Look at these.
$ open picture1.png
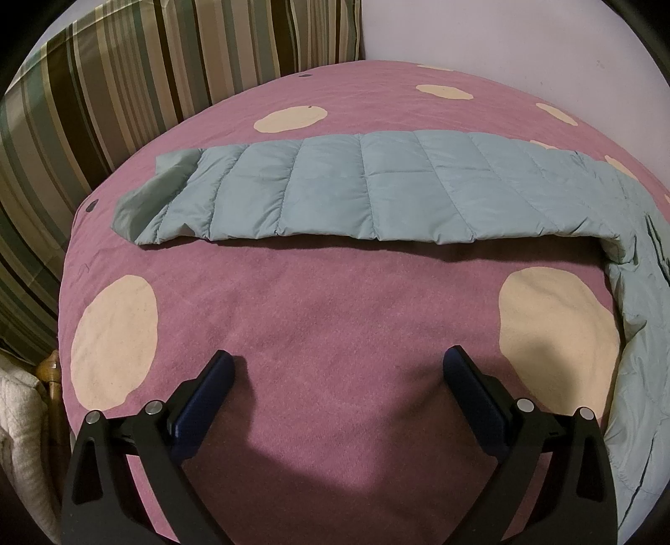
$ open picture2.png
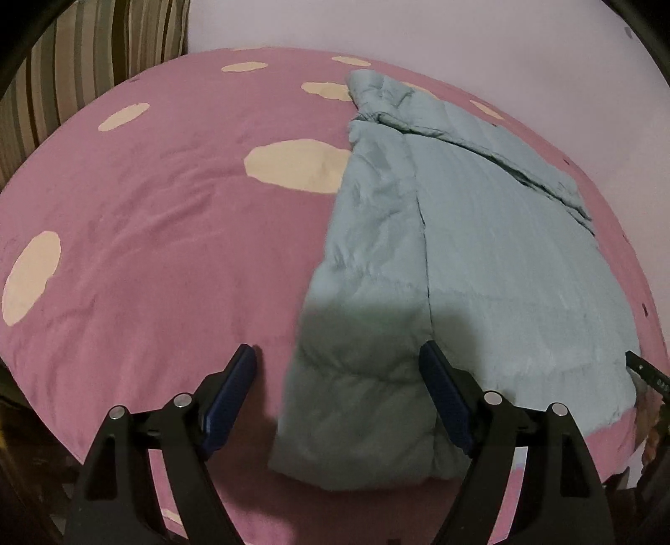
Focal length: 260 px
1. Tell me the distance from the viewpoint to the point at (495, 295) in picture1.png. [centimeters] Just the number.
11.4
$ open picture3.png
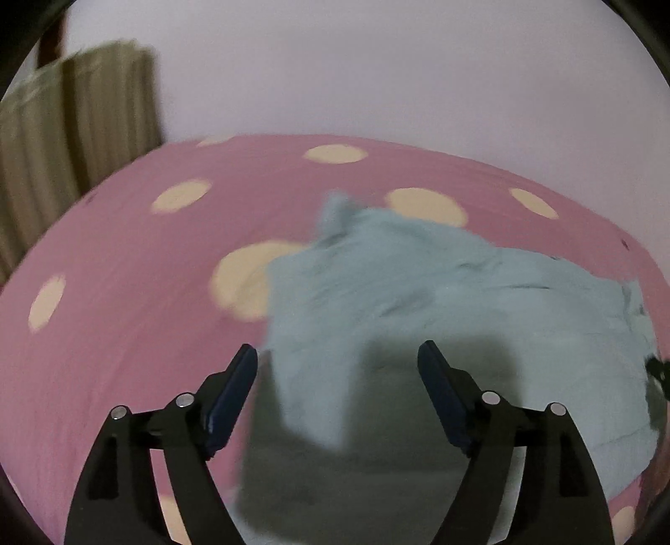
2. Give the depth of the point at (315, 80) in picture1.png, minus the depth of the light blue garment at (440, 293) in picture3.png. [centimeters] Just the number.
26.6
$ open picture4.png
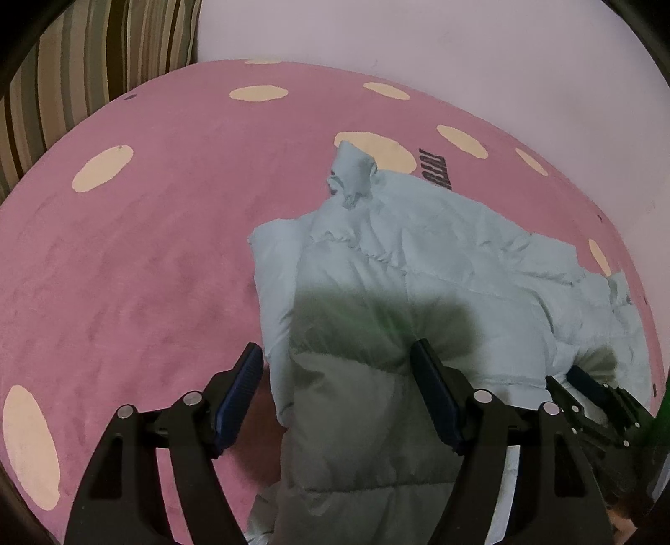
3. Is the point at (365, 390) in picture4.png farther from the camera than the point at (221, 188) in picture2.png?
No
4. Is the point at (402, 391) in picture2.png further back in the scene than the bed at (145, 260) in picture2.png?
No
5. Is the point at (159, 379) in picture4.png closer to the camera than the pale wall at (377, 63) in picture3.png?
Yes
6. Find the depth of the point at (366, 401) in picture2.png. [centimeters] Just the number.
10.0
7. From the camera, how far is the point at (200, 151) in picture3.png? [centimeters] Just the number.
53.2
